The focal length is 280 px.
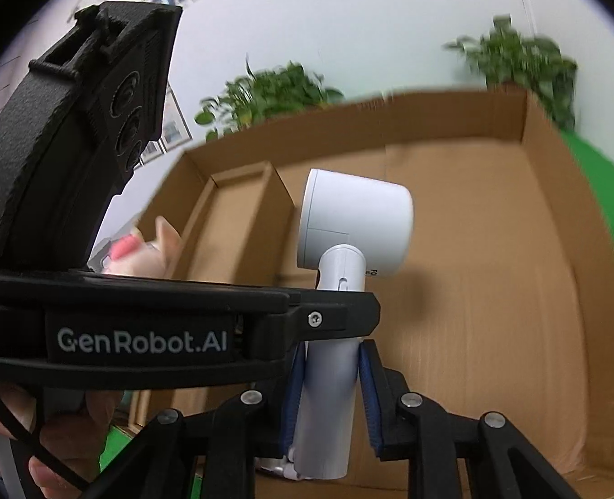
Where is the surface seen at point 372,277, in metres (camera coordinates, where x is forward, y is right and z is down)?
(0.231, 0.056, 0.024)

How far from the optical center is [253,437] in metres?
0.065

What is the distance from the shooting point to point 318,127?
31.9cm

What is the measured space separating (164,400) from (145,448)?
0.160 metres

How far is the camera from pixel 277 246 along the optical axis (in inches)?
10.51

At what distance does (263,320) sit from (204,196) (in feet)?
0.808

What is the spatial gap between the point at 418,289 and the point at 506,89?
0.252 m

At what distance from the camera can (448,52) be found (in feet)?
2.416

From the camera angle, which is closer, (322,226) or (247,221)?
(322,226)

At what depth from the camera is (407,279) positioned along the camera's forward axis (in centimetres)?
21.8

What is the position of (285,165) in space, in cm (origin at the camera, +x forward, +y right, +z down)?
(36.8, -3.0, -11.4)

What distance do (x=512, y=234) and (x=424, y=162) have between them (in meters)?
0.128

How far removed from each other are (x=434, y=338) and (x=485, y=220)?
12.2cm

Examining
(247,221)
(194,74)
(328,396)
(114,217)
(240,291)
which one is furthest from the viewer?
(114,217)

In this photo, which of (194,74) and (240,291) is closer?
(240,291)

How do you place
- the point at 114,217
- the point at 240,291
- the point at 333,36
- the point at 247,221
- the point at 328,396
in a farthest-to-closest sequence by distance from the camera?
the point at 114,217 → the point at 333,36 → the point at 247,221 → the point at 328,396 → the point at 240,291

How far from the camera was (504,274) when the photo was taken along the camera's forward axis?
0.185 meters

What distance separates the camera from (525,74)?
1.661ft

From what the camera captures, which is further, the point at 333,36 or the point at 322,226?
the point at 333,36

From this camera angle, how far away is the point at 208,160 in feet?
1.242

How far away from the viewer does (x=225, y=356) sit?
65 millimetres

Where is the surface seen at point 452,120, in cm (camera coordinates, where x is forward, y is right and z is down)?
(26.5, 16.3, -15.4)

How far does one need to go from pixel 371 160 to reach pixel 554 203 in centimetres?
21.0
